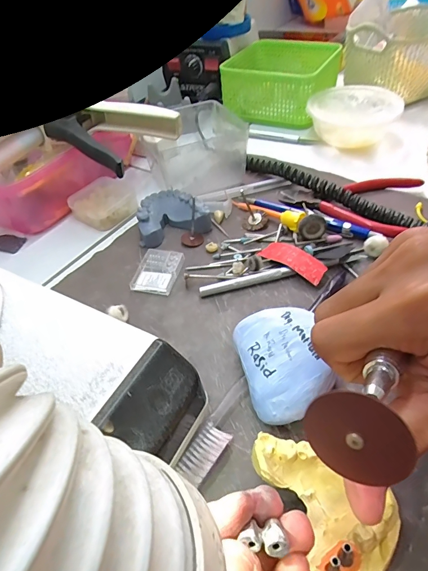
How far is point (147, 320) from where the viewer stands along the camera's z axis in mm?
288

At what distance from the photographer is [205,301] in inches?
11.67

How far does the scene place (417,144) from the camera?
0.455m

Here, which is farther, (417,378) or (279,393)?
(279,393)

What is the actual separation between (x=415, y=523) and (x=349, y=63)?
533 mm

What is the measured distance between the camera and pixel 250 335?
23.7cm

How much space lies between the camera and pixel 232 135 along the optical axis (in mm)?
411

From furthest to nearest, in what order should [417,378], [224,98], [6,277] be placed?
1. [224,98]
2. [6,277]
3. [417,378]

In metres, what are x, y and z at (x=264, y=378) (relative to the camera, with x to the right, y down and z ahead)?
(0.030, 0.055, 0.221)

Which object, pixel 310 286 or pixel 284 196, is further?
pixel 284 196

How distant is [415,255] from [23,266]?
31.8 cm

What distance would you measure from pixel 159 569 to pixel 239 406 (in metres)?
0.164

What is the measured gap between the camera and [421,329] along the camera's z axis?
136 mm

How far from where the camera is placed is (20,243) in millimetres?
368

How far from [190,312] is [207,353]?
40 millimetres

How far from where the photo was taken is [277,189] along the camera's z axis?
0.389m

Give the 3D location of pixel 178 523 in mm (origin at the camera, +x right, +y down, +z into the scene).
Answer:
(-8, 53, 83)

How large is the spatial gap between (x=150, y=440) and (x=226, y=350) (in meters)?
0.102

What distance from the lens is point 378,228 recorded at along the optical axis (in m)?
0.322

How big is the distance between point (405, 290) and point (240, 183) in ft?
0.948

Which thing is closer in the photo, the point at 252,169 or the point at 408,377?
the point at 408,377

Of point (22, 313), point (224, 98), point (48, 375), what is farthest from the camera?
point (224, 98)

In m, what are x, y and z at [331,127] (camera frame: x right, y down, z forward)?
(0.132, -0.177, 0.422)
